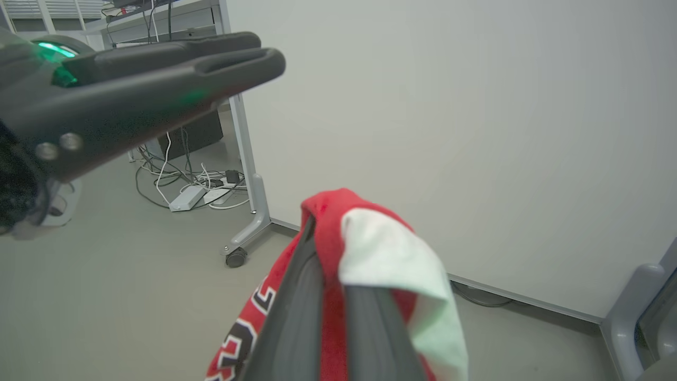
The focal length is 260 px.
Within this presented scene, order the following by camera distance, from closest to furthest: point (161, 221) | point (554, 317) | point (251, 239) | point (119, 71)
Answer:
point (119, 71) < point (554, 317) < point (251, 239) < point (161, 221)

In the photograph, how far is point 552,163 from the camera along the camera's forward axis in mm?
449

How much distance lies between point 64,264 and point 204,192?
55.6 centimetres

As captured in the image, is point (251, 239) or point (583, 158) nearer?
point (583, 158)

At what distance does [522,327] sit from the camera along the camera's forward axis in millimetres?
601

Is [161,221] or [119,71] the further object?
[161,221]

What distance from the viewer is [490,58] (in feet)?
1.411

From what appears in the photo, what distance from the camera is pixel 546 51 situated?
389 millimetres

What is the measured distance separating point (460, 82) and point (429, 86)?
55 mm

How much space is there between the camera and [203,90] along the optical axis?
0.246 ft

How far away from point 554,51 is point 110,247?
1.357 meters

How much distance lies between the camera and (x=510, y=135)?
46.4 cm

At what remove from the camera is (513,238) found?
1.768 feet

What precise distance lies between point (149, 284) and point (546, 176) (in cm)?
103.7

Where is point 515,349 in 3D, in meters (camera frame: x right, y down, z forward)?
(0.399, 0.356, 0.554)

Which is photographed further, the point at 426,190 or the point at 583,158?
the point at 426,190

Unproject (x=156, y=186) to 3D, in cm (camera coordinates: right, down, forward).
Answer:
(-96.0, -1.7, 136.0)

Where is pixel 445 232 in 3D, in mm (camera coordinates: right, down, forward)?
(257, 101, 609)

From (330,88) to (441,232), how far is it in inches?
16.81

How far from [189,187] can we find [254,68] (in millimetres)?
1383

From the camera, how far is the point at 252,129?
2.530 ft

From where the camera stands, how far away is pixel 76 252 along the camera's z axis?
0.905m

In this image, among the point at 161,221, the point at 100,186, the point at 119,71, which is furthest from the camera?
the point at 100,186
